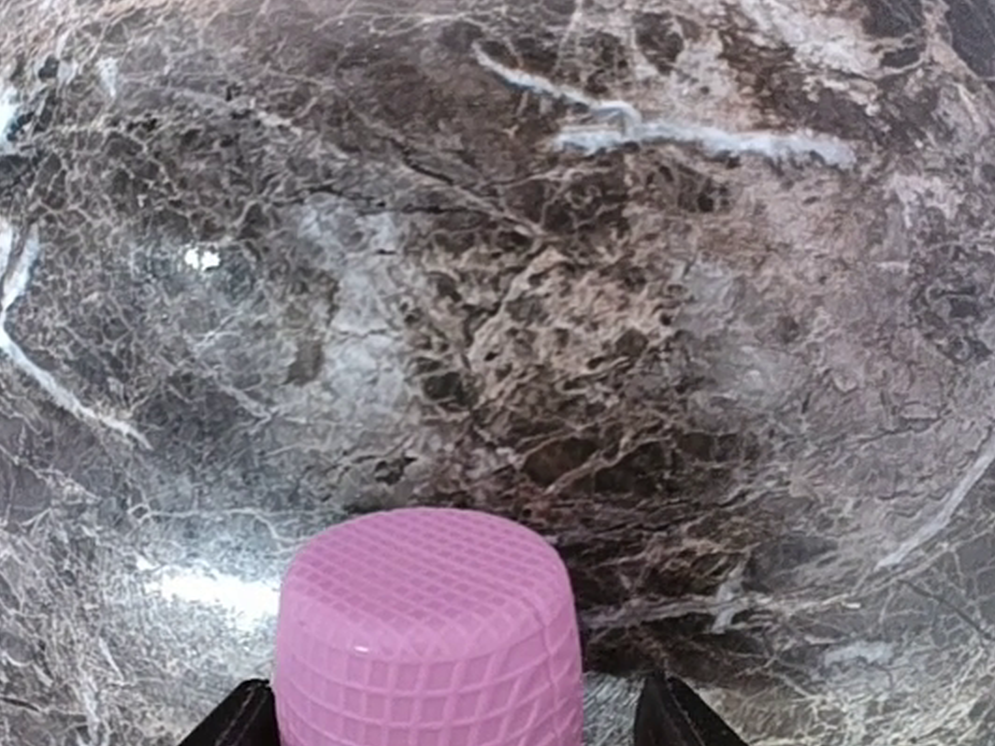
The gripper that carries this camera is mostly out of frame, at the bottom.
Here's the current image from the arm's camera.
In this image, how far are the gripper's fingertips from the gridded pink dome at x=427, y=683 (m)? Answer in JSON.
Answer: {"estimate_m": 0.035}
